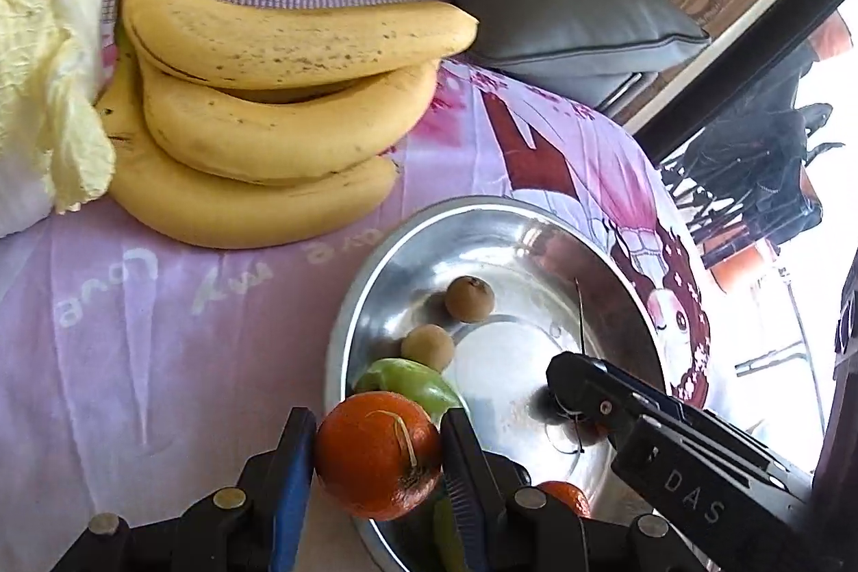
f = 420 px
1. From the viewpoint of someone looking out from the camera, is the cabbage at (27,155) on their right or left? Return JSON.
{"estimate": "left"}
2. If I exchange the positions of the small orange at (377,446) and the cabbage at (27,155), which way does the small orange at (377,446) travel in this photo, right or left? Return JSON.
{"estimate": "left"}
